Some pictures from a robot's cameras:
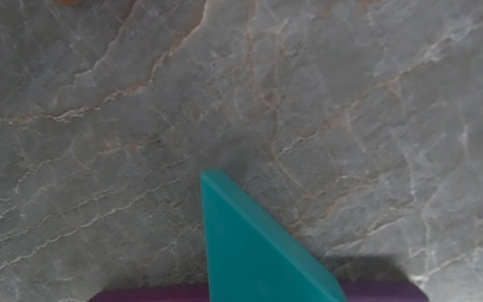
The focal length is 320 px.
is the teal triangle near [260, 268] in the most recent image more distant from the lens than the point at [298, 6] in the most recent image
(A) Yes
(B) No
B
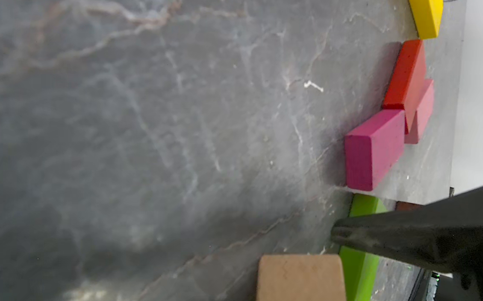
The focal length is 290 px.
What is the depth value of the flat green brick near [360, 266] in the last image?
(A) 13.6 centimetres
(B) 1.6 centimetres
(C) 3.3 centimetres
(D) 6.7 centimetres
A
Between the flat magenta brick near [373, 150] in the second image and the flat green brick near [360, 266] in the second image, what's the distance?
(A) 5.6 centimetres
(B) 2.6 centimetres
A
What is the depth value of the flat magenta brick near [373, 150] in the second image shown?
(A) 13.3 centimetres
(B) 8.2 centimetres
A
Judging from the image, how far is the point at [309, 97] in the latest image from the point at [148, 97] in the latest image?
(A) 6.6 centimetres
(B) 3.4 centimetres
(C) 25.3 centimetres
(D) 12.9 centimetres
A
